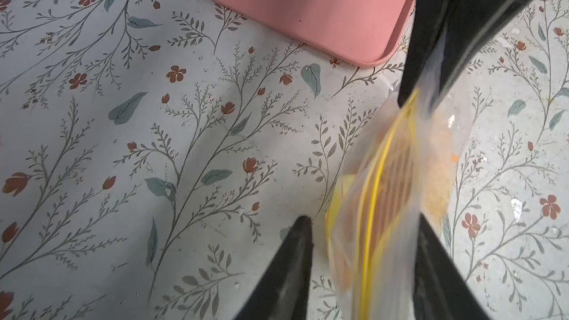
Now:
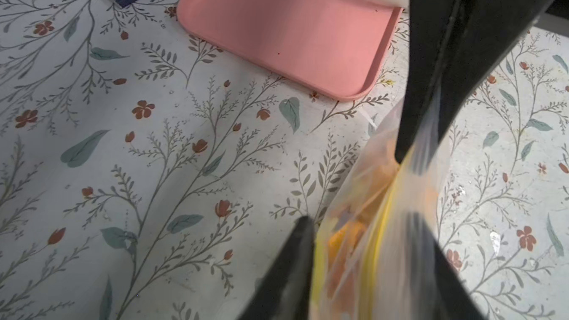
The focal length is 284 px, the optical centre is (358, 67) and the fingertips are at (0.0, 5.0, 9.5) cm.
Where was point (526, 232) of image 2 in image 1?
[550, 201]
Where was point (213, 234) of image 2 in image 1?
[241, 188]
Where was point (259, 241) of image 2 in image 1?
[283, 196]
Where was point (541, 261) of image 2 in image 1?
[564, 230]
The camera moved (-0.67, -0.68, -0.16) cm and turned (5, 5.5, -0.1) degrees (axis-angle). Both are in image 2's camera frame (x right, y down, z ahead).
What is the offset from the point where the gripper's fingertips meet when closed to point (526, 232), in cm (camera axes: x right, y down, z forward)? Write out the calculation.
Match in image 1: (550, 201)
Lens distortion: small
With the camera's turn undone = (550, 201) rotated by (-5, -5.5, 0.1) degrees = (520, 224)
Parallax in y = 224 - 232 = -8 px, too small to triangulate
Depth by eye: about 24.8 cm
Right of the camera: about 14.8 cm
Down from the camera: about 13.6 cm
From the fingertips = (right, down, depth) - fingertips = (14.8, 13.6, 24.8) - (0.0, 5.0, 9.5) = (14.8, 8.6, 15.3) cm
Would the fingertips close on that exact spot? no
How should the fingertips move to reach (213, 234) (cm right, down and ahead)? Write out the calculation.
Match in image 1: (241, 188)
Lens distortion: small, but non-square pixels can throw off triangulation
Depth by eye: about 20.7 cm
Right of the camera: about -10.6 cm
Down from the camera: about 11.5 cm
From the fingertips = (right, down, depth) - fingertips = (-10.6, 11.5, 20.7) - (0.0, 5.0, 9.5) = (-10.6, 6.5, 11.2) cm
Would the fingertips close on that exact spot? no
